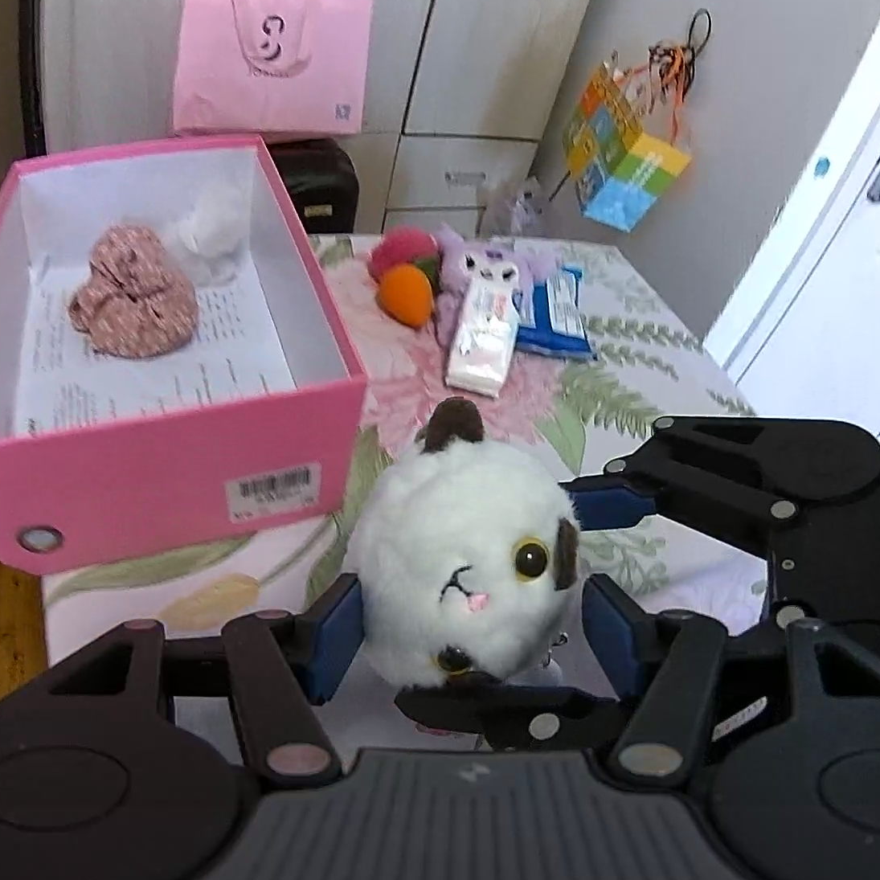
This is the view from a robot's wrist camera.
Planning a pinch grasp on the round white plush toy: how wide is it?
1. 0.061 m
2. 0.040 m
1
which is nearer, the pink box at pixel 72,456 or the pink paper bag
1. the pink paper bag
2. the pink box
2
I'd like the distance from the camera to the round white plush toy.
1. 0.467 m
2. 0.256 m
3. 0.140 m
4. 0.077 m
3
